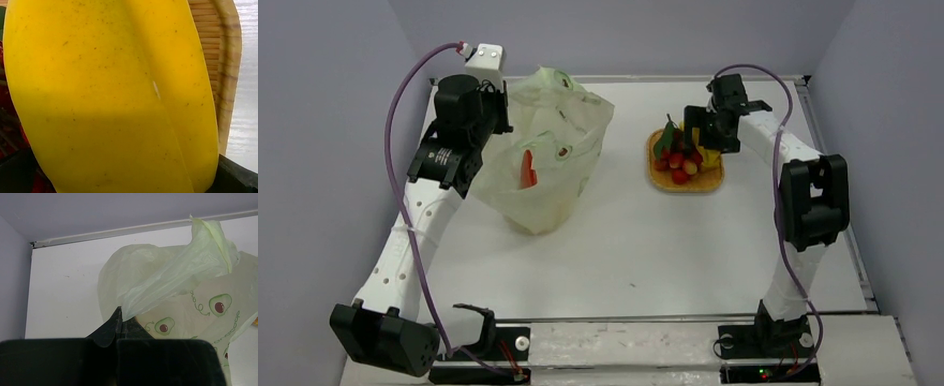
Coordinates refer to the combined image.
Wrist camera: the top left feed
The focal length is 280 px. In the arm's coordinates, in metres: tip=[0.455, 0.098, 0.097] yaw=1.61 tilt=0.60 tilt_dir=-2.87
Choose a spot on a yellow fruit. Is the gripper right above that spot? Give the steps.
Yellow fruit: pixel (108, 100)
Going straight down, the gripper lands at: (113, 151)
Gap right in the image ~ 0.011 m
Gap up in the image ~ 0.042 m
Image right, in the arm's axes = (cos(yaw), sin(yaw)) = (cos(1.61), sin(1.61)) = (-0.039, 0.999)
Image up, in the arm's axes = (-sin(yaw), cos(yaw)) = (-0.999, -0.039)
Move = gap right * image right + gap up * image up = 0.011 * (-0.039, 0.999) + 0.042 * (-0.999, -0.039) = (-0.042, 0.009) m
Target = tip + move = (0.455, 0.098) + (-0.042, 0.009) = (0.413, 0.107) m
Length of the move = sqrt((-0.042)**2 + 0.009**2) = 0.043 m
Lined up (within 0.02 m)? 0.043 >= 0.02, so no
